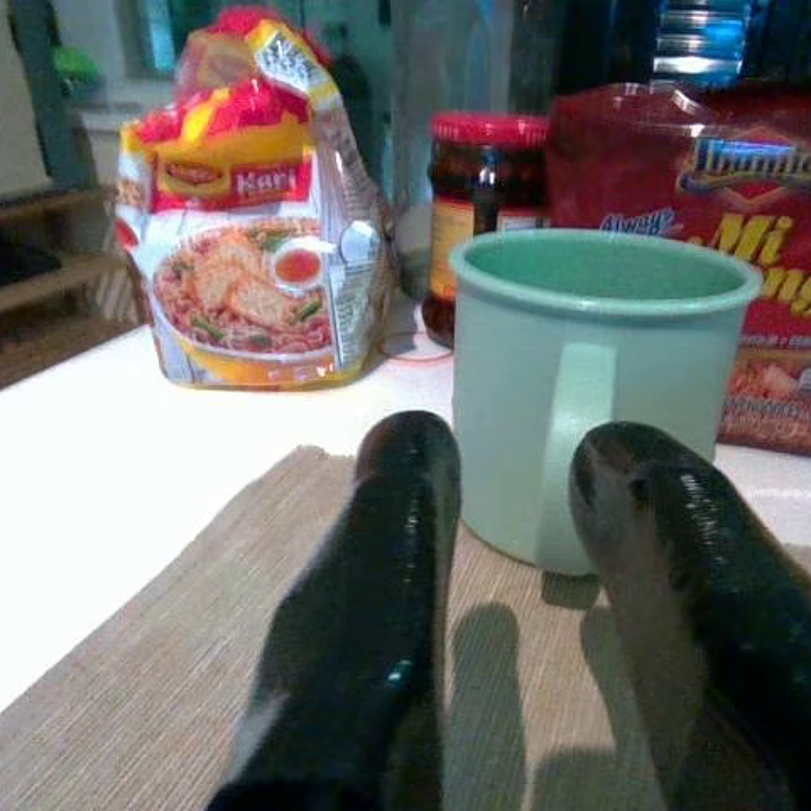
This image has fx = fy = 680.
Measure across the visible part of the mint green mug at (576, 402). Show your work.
Actual size ≈ 7.2 cm
Edge pixels: (453, 402), (722, 402)
Size in the image = 722 − 453 = 269 px
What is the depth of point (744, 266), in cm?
19.0
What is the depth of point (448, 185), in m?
0.312
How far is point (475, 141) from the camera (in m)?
0.300
